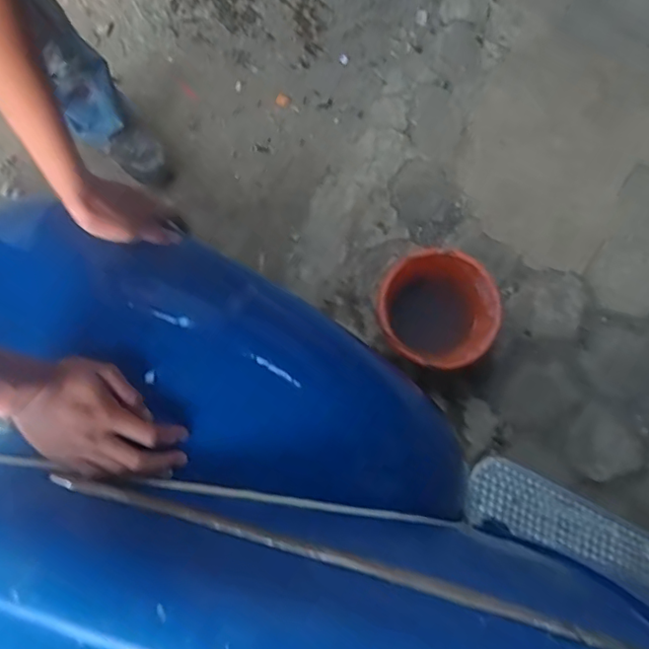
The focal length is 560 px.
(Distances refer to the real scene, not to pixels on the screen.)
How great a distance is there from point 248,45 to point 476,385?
38.78 inches

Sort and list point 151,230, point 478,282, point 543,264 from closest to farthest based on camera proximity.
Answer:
1. point 151,230
2. point 478,282
3. point 543,264

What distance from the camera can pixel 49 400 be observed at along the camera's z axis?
1.646 ft

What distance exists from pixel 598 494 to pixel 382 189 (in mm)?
848

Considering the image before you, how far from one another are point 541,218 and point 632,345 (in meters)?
0.364

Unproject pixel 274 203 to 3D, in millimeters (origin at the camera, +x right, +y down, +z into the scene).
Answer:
(-118, -287, 1334)

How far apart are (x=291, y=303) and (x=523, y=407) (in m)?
0.771

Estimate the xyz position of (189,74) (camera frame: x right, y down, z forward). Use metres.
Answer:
(-0.325, -0.603, 1.354)

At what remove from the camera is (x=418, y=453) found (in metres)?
0.821

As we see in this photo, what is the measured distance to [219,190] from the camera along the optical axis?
132.9 centimetres

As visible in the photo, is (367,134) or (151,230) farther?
(367,134)

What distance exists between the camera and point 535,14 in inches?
54.62

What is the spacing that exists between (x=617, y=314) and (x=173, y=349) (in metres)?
1.054

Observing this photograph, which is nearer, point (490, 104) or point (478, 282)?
point (478, 282)

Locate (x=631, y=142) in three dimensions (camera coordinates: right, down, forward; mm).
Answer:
(754, -447, 1377)

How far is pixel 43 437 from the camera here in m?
0.516

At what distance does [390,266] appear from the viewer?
4.182ft

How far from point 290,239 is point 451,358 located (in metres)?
0.484

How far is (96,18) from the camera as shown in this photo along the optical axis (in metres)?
1.349

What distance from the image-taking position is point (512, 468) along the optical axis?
1084mm

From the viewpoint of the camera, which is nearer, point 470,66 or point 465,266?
point 465,266

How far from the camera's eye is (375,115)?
1.360 metres

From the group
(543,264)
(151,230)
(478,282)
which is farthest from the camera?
(543,264)
